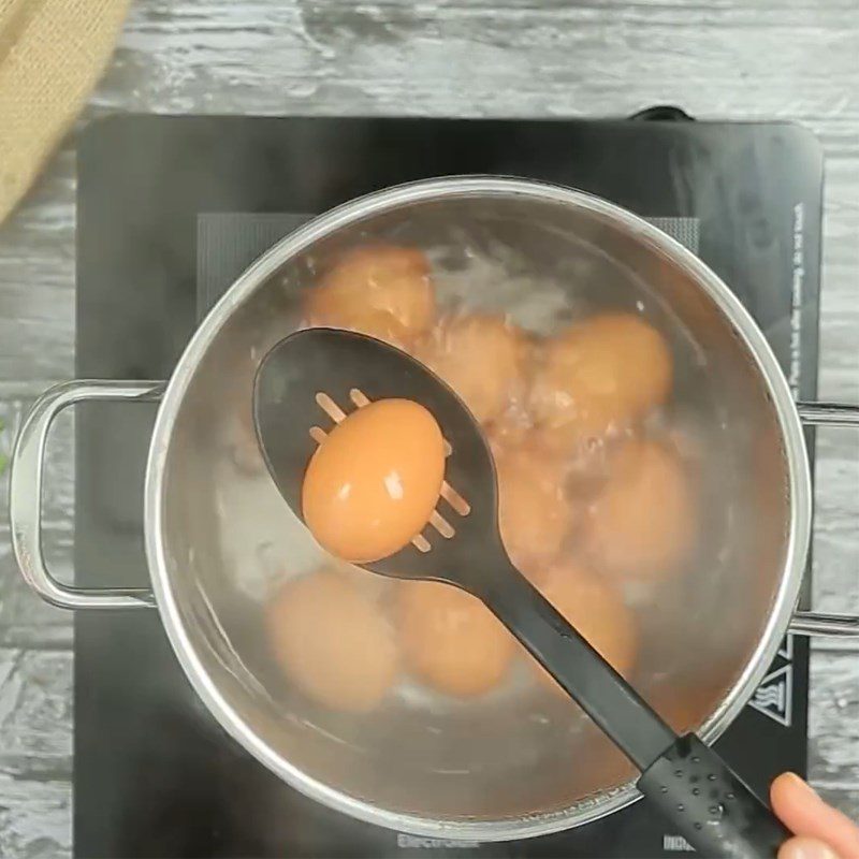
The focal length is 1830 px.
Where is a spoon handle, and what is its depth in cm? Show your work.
Location: (579, 669)
Opposite edges: (493, 577), (660, 755)
Size in the image = sqrt((660 - 493)**2 + (755 - 577)**2) = 244 px
True size ~ 8.1 cm
Depth = focal length * true size / size in the image = 1830 * 8.1 / 244 = 60.8 cm
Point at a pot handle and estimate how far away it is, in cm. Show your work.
Location: (32, 493)
Opposite edges: (56, 605), (67, 383)
Size in the image = sqrt((67 - 56)**2 + (605 - 383)**2) = 222 px
True size ~ 7.6 cm
Depth = focal length * true size / size in the image = 1830 * 7.6 / 222 = 62.6 cm
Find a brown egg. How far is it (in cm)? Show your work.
Location: (333, 642)
Opposite edges: (287, 582), (380, 702)
Size in the image = sqrt((380 - 287)**2 + (702 - 582)**2) = 152 px
True size ~ 5.5 cm
Depth = focal length * true size / size in the image = 1830 * 5.5 / 152 = 66.2 cm
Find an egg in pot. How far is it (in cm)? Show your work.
Location: (375, 481)
Opposite edges: (332, 552), (420, 406)
Size in the image = sqrt((420 - 332)**2 + (552 - 406)**2) = 170 px
True size ~ 5.6 cm
Depth = focal length * true size / size in the image = 1830 * 5.6 / 170 = 60.3 cm
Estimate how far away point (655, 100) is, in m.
0.733
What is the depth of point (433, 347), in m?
0.666
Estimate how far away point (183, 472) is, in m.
0.651
